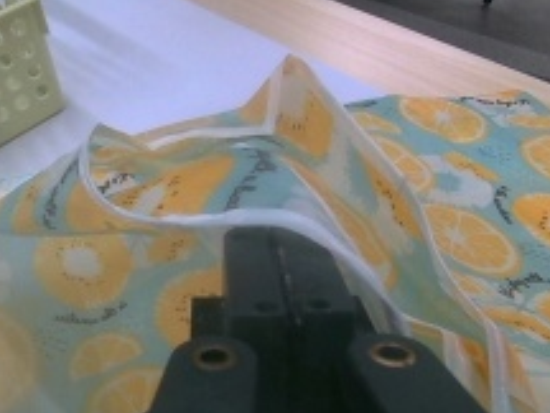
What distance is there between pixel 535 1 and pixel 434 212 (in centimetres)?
171.4

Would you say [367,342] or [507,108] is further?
[507,108]

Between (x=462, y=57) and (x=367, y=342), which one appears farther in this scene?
(x=462, y=57)

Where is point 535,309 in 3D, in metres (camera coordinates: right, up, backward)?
(0.112, -0.045, -0.251)

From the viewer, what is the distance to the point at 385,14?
5.761ft

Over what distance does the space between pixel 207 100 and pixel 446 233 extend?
0.178m

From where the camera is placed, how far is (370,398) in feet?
0.212

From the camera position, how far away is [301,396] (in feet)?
0.261

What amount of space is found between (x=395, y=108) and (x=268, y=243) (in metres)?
0.252

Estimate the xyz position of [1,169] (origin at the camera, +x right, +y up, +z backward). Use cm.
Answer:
(-17.1, 2.3, -33.1)

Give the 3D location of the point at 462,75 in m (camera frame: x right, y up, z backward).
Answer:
(0.131, 0.092, -0.412)

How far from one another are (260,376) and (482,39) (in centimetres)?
172.4

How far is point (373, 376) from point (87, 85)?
368mm

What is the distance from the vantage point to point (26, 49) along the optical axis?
32.6 cm

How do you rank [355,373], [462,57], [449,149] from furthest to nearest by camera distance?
[462,57] > [449,149] > [355,373]

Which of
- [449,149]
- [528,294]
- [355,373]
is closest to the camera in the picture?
[355,373]

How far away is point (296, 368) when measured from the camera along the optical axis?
0.260 ft

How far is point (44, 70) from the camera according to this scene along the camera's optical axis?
0.341 metres

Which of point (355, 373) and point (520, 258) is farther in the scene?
point (520, 258)

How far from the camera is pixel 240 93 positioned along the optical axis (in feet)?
1.228

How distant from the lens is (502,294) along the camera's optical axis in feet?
0.840

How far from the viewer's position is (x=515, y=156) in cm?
32.3

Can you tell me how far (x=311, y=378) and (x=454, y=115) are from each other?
11.70 inches
